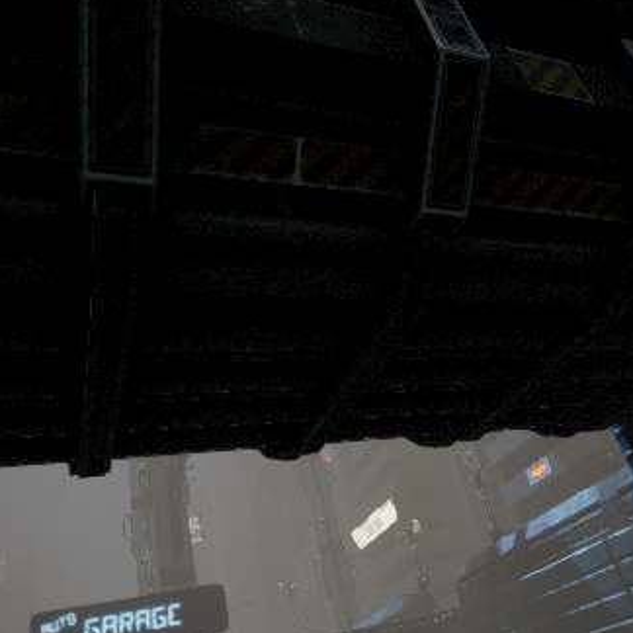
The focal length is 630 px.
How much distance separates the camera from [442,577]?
179 ft

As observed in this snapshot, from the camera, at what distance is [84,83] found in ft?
6.99

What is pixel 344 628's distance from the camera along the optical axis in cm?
5014

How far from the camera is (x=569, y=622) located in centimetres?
2380

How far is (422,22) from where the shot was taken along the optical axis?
2711mm

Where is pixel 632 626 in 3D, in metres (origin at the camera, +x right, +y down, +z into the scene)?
(11.30, 11.11, 21.13)

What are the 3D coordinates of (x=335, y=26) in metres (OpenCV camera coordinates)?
(0.08, -1.17, 2.65)

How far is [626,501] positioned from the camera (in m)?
22.4

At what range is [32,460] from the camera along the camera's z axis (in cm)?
357

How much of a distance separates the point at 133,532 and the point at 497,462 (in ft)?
96.1

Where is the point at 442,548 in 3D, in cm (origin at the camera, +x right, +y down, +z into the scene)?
(1197, 2199, 5701)

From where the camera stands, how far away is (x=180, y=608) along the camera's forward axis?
2624 cm

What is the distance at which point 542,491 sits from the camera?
128ft
